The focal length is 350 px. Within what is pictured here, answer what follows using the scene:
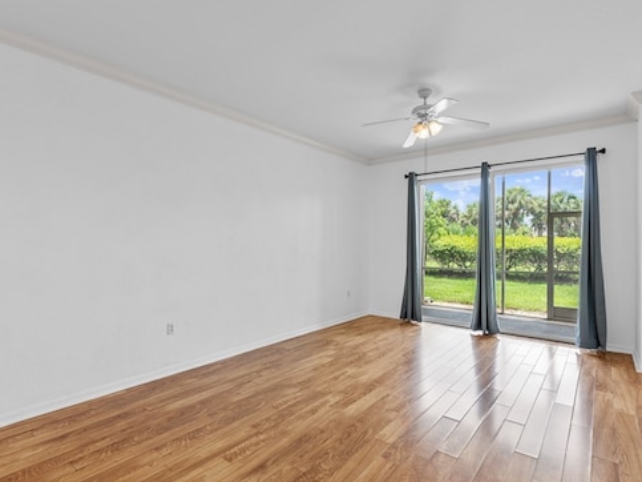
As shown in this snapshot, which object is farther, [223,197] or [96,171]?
[223,197]

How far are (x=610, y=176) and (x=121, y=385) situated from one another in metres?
5.59

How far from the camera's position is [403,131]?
4.56 metres

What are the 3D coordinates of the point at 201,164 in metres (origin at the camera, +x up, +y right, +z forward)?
(0.78, -1.23, 3.68)

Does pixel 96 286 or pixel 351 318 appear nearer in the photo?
pixel 96 286

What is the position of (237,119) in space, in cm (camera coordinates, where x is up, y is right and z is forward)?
(136, -94, 401)

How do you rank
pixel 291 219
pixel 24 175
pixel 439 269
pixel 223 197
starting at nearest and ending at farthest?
1. pixel 24 175
2. pixel 223 197
3. pixel 291 219
4. pixel 439 269

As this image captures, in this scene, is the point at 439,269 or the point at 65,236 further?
the point at 439,269

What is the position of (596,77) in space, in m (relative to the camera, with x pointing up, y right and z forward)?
(1.43, 2.42, 3.14)

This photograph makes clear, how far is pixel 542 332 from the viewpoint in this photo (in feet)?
15.7

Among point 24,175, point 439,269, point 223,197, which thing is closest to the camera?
point 24,175

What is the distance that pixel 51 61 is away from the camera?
270 centimetres

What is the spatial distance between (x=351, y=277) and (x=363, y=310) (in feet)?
2.32

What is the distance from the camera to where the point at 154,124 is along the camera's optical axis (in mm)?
3310

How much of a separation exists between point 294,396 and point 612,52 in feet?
12.0

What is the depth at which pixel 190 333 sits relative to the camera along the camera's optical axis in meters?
3.54

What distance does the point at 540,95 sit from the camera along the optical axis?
3.50 meters

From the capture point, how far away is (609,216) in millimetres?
4149

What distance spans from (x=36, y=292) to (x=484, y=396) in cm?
356

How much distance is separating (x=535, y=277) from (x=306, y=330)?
10.6 ft

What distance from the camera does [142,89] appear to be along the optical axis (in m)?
3.22

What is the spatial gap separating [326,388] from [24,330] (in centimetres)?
232

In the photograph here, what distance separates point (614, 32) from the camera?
8.10ft
